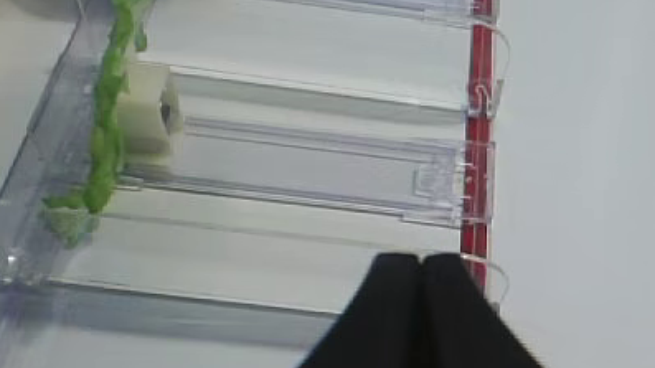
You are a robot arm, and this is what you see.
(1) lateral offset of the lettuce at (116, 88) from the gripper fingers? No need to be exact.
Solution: left 89 millimeters
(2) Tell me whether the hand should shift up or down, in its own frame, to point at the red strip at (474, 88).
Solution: down
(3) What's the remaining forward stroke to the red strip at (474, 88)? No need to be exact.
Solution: 249 millimeters
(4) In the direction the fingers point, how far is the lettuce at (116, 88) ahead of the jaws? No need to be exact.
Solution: 119 millimeters
